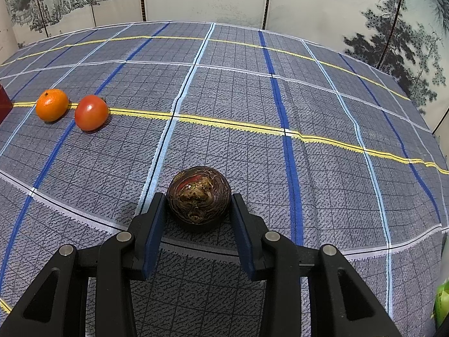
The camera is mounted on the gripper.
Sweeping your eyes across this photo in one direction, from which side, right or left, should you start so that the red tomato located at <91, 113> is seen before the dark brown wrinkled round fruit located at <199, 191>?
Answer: left
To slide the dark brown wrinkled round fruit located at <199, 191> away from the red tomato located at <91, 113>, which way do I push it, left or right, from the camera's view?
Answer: right
